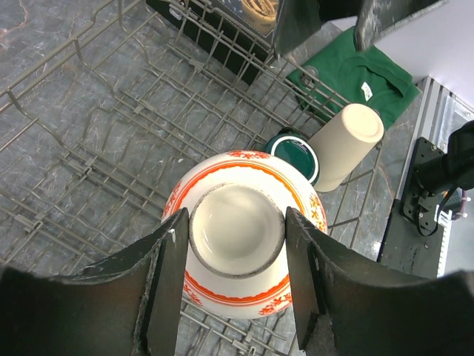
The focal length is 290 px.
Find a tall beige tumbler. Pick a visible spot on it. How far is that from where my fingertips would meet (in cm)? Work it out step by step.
Where the fingertips would meet: at (237, 215), depth ~ 14.9 cm
Tall beige tumbler: at (346, 139), depth ~ 36.8 cm
Ahead = object depth - fingertip depth = 36.8 - 14.9 = 21.9 cm
Right of the fingertips ~ 13.5 cm
Down from the fingertips ~ -6.9 cm
Straight-line distance = sqrt(ahead**2 + right**2 + down**2) = sqrt(21.9**2 + 13.5**2 + (-6.9)**2) = 26.6 cm
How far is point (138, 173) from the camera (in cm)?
39.6
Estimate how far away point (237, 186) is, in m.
0.145
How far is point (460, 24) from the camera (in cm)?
60.4
